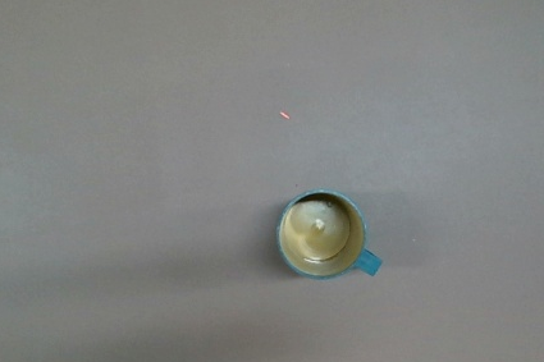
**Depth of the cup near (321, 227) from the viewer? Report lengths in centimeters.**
54.4 centimeters.

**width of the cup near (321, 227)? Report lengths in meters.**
0.095 meters.

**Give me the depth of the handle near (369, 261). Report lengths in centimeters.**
52.9 centimeters.

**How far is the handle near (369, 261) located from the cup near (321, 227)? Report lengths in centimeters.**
6.4 centimeters.

